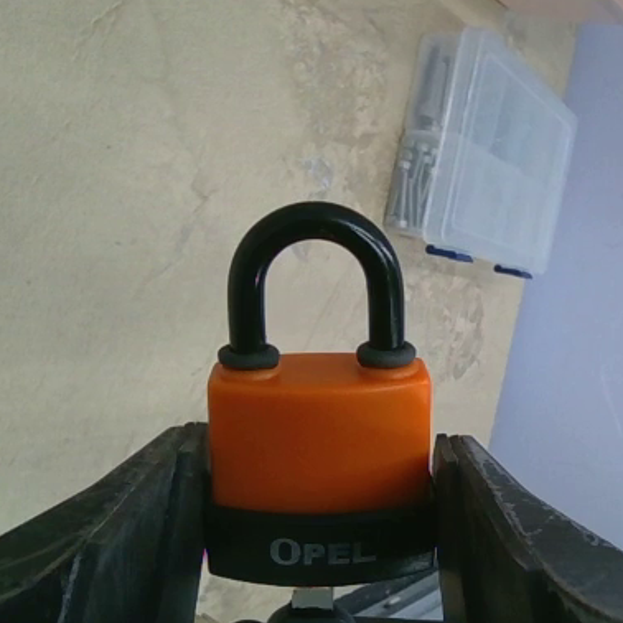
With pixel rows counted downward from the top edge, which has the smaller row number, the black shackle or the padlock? The black shackle.
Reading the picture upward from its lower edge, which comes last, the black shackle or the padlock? The black shackle.
